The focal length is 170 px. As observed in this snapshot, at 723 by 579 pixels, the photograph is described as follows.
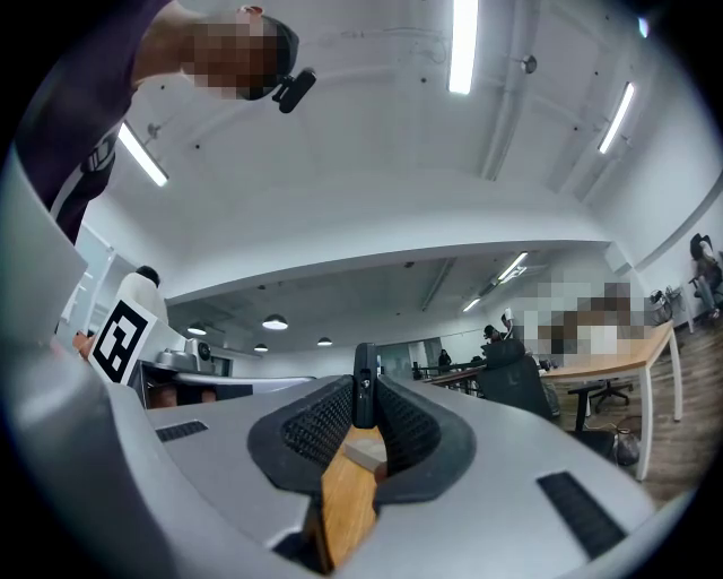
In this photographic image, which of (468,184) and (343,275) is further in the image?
(343,275)

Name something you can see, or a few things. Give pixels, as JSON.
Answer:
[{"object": "remote", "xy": [364, 390]}]

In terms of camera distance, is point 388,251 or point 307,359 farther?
point 307,359

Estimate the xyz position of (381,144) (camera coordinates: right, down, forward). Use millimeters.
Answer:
(229, -2045, 1979)

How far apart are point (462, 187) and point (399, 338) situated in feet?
17.09

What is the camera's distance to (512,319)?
1.35m

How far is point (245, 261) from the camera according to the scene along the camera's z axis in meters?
1.90

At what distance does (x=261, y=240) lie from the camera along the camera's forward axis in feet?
6.62

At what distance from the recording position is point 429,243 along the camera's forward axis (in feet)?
5.58

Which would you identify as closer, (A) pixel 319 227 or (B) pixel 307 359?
(A) pixel 319 227

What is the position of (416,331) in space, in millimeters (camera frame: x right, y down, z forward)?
(1936, 1611, 6201)

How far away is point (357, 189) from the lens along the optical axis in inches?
87.60

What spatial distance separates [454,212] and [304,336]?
622.2 centimetres

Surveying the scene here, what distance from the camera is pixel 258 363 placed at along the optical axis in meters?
5.92

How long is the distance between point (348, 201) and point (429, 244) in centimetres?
121.9

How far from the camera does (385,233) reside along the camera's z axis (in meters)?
1.83

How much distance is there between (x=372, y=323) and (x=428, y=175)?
514.9 cm

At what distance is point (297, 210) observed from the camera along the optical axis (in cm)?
216.9
